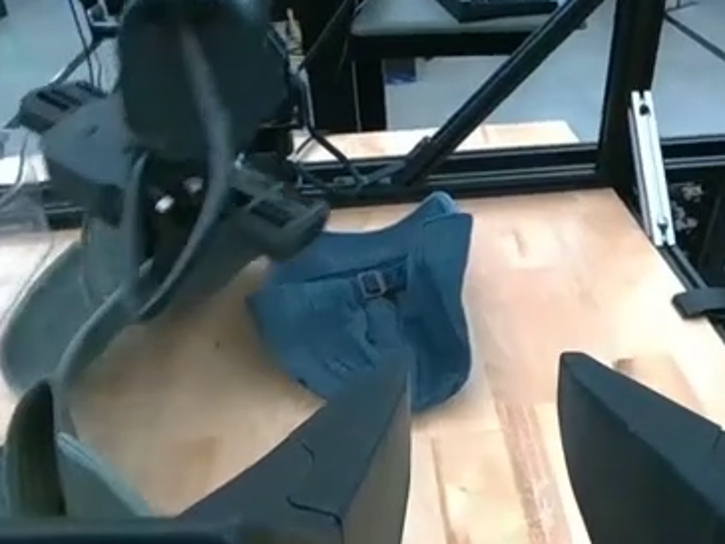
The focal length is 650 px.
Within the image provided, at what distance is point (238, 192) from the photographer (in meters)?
0.358

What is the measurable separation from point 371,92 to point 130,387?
0.767m

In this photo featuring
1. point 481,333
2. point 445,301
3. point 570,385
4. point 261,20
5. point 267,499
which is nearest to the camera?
point 267,499

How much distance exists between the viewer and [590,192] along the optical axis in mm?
667

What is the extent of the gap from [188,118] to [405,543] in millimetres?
253

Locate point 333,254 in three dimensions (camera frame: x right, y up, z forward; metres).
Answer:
(-0.025, 0.016, 0.588)

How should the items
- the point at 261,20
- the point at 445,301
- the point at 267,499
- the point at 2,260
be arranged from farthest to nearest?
the point at 2,260 > the point at 445,301 > the point at 261,20 > the point at 267,499

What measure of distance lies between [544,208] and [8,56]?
415.2cm

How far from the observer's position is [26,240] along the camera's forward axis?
65.8 cm

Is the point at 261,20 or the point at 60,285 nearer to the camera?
the point at 261,20

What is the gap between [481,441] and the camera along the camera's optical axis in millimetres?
418

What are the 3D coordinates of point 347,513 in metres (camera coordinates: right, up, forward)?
(-0.001, -0.023, 0.061)

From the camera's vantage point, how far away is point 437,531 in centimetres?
36.9

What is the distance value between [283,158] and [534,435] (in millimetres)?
391

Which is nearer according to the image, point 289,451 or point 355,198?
point 289,451

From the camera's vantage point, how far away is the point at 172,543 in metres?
0.036

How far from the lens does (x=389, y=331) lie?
0.485 metres

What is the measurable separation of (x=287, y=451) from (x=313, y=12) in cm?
100.7

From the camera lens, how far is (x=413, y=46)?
1035 millimetres

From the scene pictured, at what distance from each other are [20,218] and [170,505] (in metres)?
0.407

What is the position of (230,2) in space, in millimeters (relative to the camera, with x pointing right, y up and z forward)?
(-50, 103, 250)

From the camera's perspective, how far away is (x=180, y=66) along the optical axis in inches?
10.24

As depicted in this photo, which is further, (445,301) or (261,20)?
(445,301)
